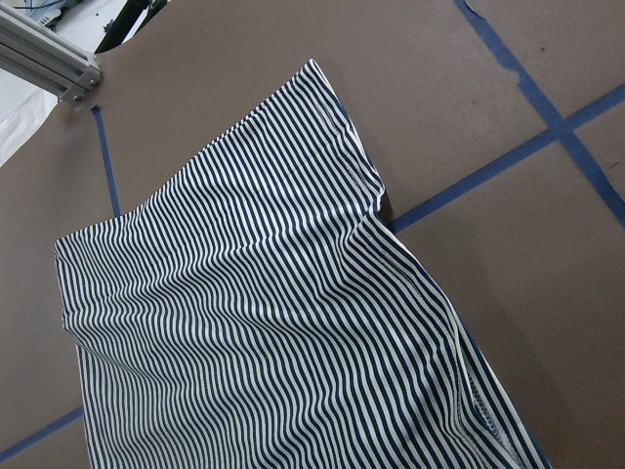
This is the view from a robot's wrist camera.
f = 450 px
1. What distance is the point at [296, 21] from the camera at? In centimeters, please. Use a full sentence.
The z-distance from the camera to the point at [296, 21] is 43.4 cm.
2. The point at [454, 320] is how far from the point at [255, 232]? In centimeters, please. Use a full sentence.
The distance of the point at [255, 232] from the point at [454, 320] is about 18.4 cm.
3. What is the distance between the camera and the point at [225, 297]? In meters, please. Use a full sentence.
The point at [225, 297] appears at a camera distance of 0.395 m.
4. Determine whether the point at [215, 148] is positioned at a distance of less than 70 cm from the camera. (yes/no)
Yes
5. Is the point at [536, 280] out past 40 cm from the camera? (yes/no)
No
